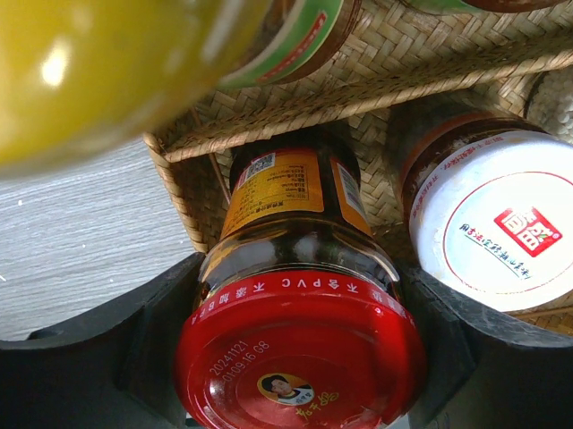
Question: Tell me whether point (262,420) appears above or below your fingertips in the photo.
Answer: below

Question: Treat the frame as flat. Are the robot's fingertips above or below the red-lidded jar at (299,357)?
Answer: above

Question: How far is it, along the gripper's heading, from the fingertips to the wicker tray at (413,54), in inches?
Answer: 4 inches

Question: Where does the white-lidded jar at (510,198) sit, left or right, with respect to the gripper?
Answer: right

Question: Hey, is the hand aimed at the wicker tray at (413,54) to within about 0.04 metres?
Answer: nope

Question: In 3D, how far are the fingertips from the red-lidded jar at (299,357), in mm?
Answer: 65 millimetres

